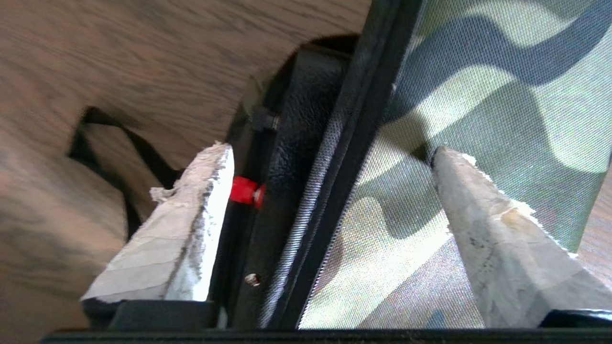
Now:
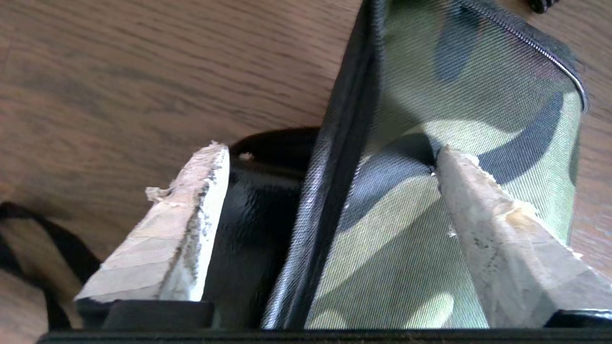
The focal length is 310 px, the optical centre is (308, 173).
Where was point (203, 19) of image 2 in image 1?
out of view
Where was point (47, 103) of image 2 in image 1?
[122, 18]
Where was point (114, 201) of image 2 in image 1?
[178, 114]
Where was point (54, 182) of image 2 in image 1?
[127, 93]
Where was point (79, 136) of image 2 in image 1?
[149, 51]
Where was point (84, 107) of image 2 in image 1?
[154, 23]
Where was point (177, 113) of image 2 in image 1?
[238, 32]
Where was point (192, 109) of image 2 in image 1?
[252, 29]
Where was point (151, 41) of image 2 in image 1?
out of view
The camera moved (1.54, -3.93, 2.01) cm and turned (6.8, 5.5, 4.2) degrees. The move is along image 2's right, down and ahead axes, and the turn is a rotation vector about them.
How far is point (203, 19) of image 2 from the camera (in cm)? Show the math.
Match in image 1: out of view, so can't triangulate
Estimated depth: about 27.8 cm
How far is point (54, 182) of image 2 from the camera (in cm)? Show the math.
Match in image 1: (127, 93)
Lens distortion: small
With the camera's turn undone = (127, 93) rotated by (-6.8, -5.5, -4.2) degrees = (85, 142)
Parallax in y = 142 - 182 = -40 px
Pixels from centre = 142 - 173 = -31 px
Depth = (focal length * move down - pixels from centre * move ahead) / parallax = (310 * (-3.93) - (-31) * 2.01) / (-40) = (-1218.3 - (-62.31)) / (-40) = -1155.99 / (-40) = 28.9 cm
